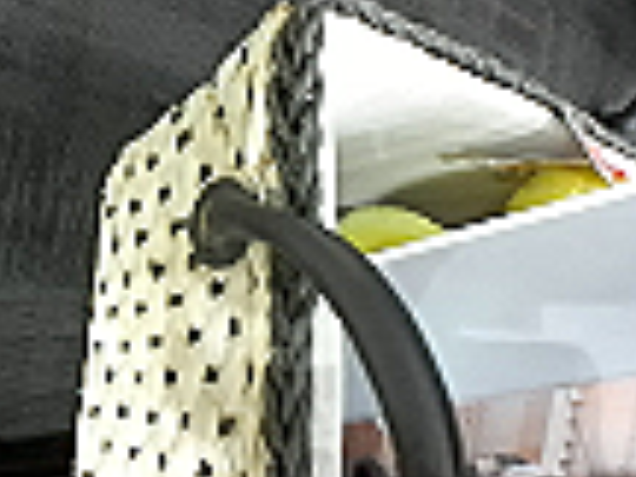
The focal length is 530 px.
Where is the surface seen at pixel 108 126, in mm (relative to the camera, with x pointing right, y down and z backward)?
(-228, -122, -569)

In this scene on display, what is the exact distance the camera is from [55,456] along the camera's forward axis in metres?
0.55

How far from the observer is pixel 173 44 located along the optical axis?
0.61 meters

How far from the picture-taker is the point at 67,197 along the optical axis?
54.5cm

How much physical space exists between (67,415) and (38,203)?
0.758 ft

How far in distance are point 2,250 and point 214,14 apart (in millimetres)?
364

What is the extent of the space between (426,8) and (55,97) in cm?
59.6

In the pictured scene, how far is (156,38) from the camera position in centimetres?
59.7

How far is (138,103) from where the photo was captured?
23.13 inches

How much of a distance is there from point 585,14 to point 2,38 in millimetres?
1133

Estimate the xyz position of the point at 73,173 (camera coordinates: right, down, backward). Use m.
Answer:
(-0.259, -0.069, -0.548)

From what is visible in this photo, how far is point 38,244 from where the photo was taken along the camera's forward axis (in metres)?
0.53

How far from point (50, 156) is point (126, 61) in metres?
0.14

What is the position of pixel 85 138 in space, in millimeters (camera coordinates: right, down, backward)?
(-248, -107, -554)

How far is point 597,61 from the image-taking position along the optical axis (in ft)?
3.97

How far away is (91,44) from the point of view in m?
0.55

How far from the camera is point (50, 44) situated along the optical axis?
529 mm
